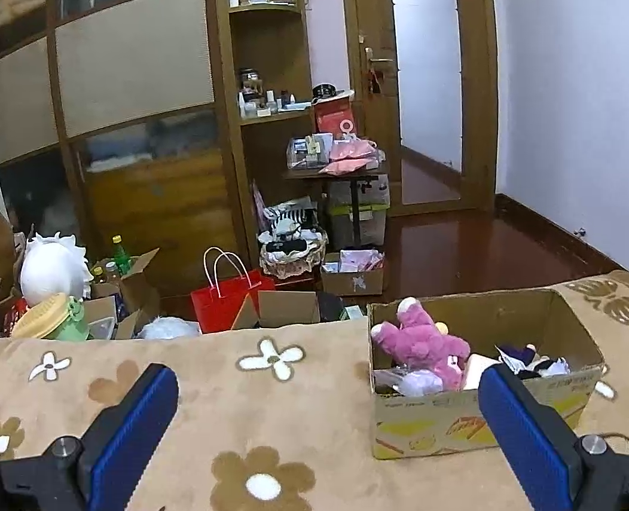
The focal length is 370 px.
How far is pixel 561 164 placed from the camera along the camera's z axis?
154.7 centimetres

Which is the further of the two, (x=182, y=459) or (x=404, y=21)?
(x=404, y=21)

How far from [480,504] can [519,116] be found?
2144 millimetres

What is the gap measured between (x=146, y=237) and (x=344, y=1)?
153.1cm

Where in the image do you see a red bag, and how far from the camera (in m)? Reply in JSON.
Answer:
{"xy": [229, 293], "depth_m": 1.007}

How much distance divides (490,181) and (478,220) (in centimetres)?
28.7

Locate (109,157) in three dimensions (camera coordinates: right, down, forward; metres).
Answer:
(-0.856, -0.410, 1.331)

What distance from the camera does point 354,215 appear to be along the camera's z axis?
1.451 metres

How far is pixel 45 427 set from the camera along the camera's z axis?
377mm

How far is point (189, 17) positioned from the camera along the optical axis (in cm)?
107.4

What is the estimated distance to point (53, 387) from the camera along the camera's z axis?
1.480 feet

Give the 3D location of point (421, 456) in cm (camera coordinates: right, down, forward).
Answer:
(11.2, 21.4, 33.8)

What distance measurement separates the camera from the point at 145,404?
0.280 feet

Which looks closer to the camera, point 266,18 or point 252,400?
point 252,400

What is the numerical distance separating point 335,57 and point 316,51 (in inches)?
4.20

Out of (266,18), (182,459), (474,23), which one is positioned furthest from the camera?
(474,23)

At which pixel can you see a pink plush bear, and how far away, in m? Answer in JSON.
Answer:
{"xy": [420, 341], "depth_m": 0.334}

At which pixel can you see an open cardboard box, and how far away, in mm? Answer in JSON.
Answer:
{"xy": [543, 326], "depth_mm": 408}

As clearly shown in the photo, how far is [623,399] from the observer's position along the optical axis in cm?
31.7

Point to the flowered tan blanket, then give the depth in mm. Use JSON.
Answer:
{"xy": [274, 410], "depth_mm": 426}

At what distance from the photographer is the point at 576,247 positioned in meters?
1.511

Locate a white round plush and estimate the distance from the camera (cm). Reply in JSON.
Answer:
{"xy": [52, 266], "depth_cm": 84.2}
